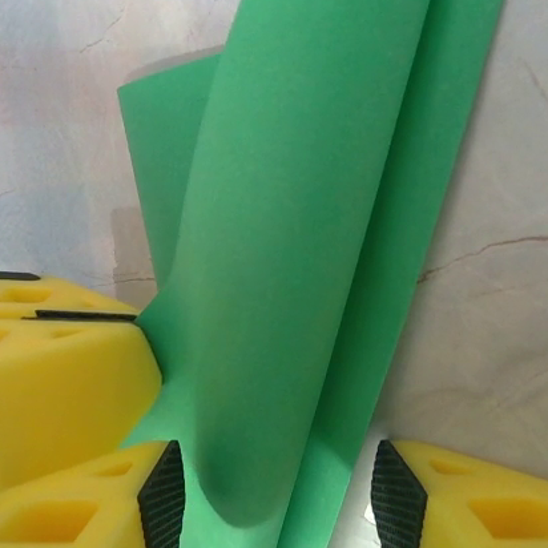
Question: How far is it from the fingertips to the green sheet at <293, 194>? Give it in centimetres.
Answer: 5.1 cm.

